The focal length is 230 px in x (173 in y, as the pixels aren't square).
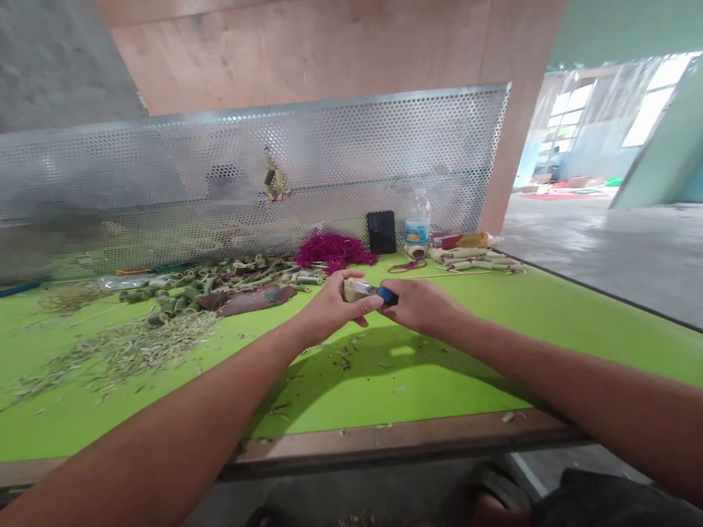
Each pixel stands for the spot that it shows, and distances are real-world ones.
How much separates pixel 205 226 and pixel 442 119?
1048 mm

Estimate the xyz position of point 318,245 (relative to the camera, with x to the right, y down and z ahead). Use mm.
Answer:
(-95, -69, 651)

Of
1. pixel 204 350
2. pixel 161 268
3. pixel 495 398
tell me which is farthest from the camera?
pixel 161 268

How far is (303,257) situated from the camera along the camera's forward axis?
2.108 ft

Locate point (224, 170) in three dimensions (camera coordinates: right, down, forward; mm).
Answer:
(-658, -643, 1141)

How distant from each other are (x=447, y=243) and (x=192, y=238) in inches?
38.76

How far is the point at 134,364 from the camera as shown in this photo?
330mm

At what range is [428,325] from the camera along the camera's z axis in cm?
27.3

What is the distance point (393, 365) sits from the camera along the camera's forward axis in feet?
1.010

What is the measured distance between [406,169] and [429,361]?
0.634 metres

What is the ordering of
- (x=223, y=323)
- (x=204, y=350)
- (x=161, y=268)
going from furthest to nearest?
(x=161, y=268), (x=223, y=323), (x=204, y=350)

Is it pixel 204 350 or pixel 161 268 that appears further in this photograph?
pixel 161 268

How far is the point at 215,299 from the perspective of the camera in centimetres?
48.2

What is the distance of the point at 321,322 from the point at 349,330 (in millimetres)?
128

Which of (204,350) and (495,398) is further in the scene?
(204,350)

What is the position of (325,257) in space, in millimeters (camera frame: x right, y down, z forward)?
(-75, -22, 645)

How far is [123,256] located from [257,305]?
0.668 meters

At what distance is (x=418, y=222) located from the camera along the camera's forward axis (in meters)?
0.671

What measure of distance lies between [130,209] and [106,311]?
123.6 cm

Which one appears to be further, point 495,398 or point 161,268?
point 161,268

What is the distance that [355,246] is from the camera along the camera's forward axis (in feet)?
2.204

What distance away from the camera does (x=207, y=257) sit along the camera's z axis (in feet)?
2.424

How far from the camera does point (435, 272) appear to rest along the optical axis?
58.9cm
